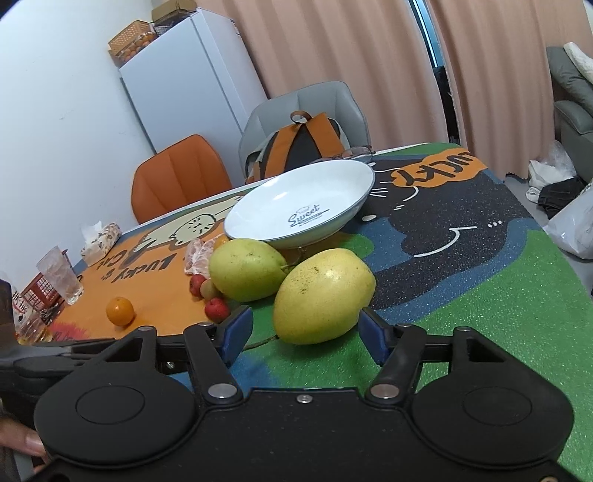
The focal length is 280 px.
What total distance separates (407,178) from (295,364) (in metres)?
0.30

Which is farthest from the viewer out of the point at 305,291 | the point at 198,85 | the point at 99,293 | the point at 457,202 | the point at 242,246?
the point at 198,85

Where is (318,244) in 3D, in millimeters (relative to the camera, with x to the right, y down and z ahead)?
(15, -1, 312)

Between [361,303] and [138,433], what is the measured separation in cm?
15.9

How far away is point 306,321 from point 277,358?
0.176 ft

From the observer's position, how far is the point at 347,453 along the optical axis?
0.128ft

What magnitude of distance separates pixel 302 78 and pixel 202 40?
63.6cm

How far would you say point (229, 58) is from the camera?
1014mm

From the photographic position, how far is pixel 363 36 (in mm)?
1157

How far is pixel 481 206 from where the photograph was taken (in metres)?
0.26

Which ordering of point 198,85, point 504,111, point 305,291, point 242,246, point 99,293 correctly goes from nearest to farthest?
point 305,291
point 242,246
point 99,293
point 198,85
point 504,111

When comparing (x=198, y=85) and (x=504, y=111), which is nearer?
(x=198, y=85)

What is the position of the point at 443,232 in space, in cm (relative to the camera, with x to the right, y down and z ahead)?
(13.9, -1.3, 25.3)

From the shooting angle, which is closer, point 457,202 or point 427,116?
point 457,202

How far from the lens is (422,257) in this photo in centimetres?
23.7

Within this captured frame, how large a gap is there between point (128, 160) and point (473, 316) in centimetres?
138.8

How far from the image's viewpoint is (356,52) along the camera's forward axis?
1221 millimetres

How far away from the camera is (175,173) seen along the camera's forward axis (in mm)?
1139

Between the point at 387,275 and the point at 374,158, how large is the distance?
0.31 m

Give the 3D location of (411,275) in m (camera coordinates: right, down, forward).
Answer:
(0.092, 0.026, 0.225)

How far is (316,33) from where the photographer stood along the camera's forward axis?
1.18 metres

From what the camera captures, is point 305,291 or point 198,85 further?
point 198,85

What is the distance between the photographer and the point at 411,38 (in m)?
1.10
